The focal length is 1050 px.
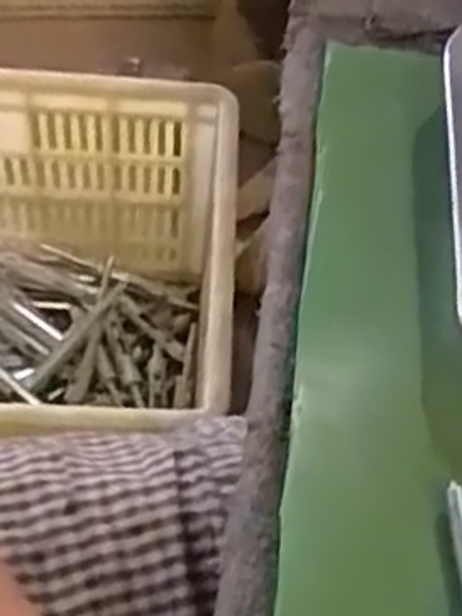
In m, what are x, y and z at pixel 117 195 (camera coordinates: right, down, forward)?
(-0.099, -0.099, 0.934)

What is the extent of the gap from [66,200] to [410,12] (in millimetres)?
540

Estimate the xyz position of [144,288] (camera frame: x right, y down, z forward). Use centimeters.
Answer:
(-7.9, -1.9, 99.2)

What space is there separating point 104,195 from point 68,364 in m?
0.15

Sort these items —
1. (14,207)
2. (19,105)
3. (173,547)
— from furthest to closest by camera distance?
(14,207)
(19,105)
(173,547)

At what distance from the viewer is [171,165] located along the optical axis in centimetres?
90.1

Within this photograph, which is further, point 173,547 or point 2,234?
point 2,234

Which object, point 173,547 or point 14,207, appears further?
point 14,207

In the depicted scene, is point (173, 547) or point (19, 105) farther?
point (19, 105)

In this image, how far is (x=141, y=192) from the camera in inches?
36.53

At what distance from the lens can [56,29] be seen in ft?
4.07

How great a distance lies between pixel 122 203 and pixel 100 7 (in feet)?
1.23

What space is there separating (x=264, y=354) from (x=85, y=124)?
0.55m

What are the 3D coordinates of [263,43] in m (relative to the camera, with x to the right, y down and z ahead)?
(0.036, -0.295, 1.158)

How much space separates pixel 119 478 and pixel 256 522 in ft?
0.52

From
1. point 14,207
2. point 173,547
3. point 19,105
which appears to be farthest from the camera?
point 14,207

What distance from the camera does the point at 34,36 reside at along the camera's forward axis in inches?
49.20

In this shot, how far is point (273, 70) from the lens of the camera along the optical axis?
112.7 cm

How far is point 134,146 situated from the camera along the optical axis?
2.897ft

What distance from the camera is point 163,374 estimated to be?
0.96m

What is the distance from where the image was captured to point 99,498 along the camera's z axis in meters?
0.46

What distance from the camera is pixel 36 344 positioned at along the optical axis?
3.144ft

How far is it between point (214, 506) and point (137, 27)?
0.88m
